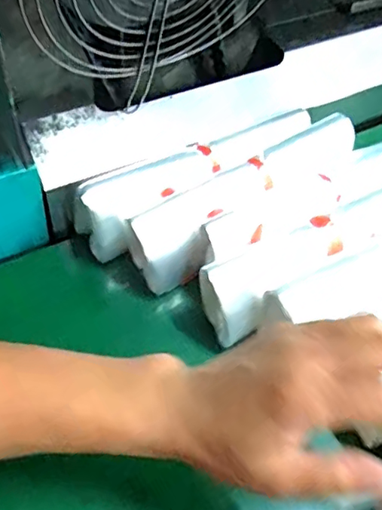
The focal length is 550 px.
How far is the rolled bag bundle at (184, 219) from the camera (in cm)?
44.5
